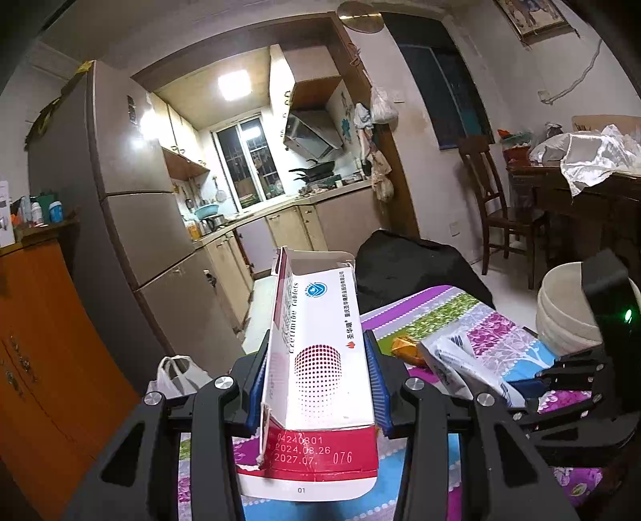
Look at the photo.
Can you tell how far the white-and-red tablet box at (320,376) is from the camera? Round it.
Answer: 0.1 m
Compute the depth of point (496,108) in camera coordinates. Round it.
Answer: 1.4 m
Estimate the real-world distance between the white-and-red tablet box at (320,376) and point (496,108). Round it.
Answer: 2.5 m
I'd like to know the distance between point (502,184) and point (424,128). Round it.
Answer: 0.9 m
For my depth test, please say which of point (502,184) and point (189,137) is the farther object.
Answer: Point (189,137)
